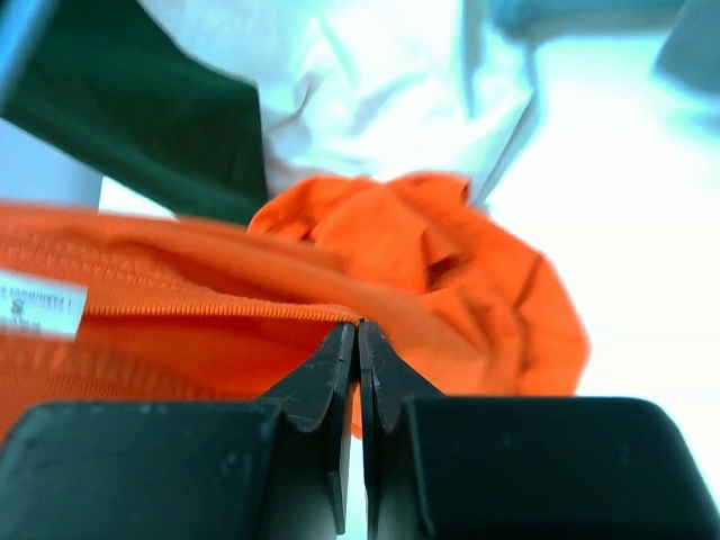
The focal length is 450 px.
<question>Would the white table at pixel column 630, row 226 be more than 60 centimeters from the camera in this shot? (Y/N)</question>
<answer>N</answer>
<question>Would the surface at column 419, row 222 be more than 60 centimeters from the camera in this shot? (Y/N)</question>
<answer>N</answer>
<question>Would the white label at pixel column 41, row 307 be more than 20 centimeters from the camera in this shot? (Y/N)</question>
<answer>N</answer>
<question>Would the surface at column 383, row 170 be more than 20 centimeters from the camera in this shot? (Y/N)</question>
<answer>Y</answer>
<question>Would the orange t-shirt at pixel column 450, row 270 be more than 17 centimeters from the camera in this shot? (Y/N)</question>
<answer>Y</answer>
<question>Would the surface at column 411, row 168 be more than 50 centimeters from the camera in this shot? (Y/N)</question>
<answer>N</answer>
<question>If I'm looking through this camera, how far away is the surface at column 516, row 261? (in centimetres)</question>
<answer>27.0</answer>
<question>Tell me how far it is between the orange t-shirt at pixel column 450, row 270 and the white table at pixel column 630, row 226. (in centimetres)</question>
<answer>10.7</answer>
